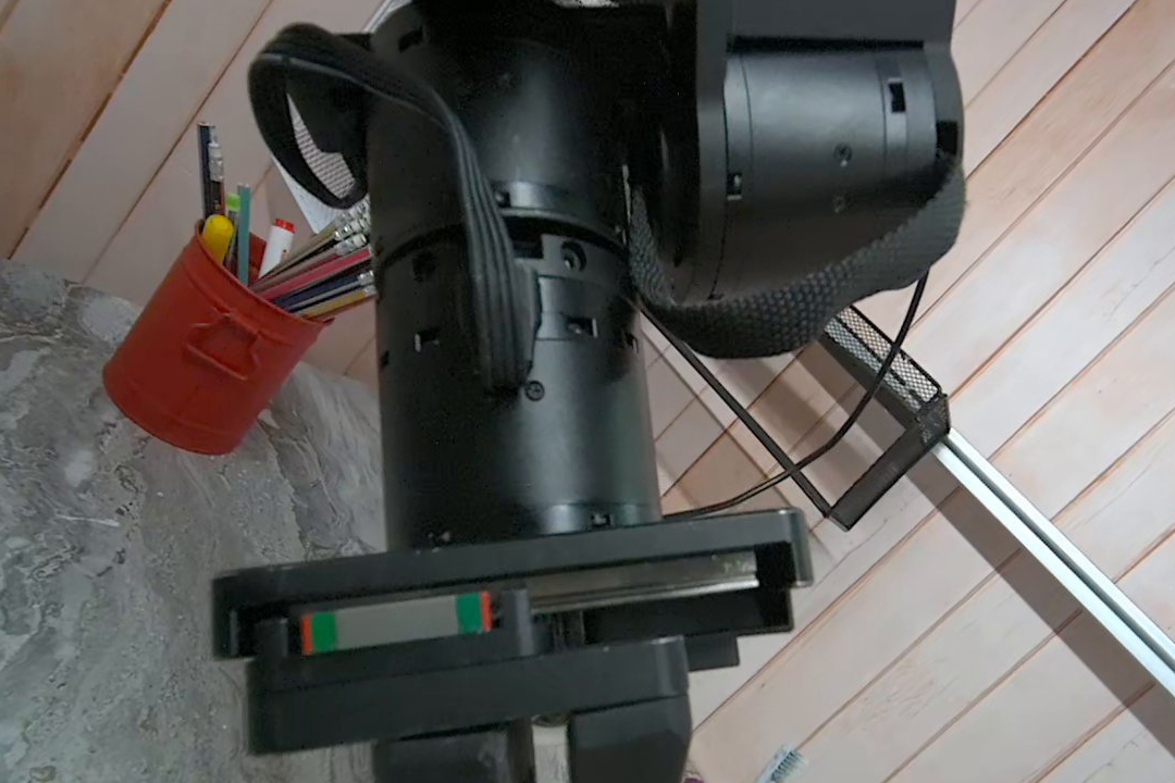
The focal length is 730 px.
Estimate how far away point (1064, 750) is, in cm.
63.6
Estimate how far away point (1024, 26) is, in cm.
76.9
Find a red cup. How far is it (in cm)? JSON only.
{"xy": [211, 349], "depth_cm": 46.5}
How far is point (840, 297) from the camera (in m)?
0.175
